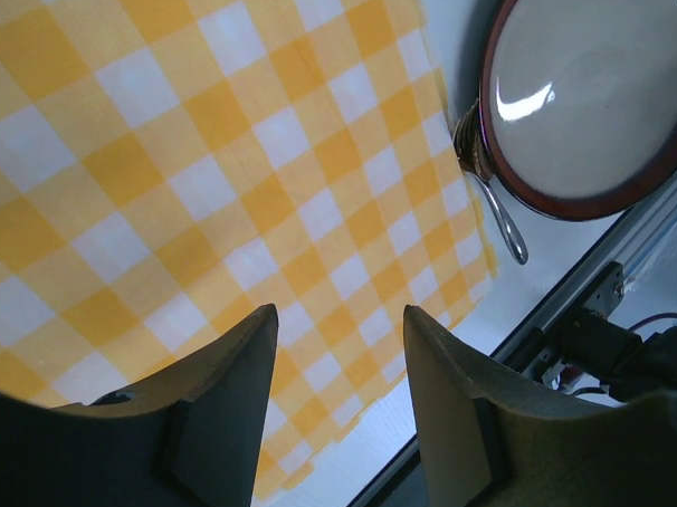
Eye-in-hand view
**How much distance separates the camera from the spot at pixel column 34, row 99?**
17.1 cm

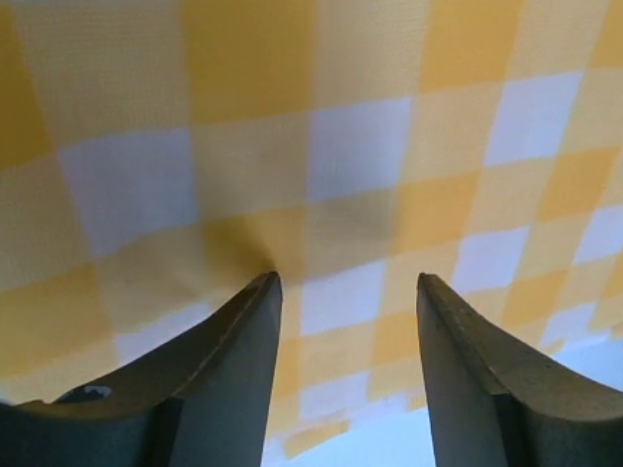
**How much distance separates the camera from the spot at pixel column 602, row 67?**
13.9 cm

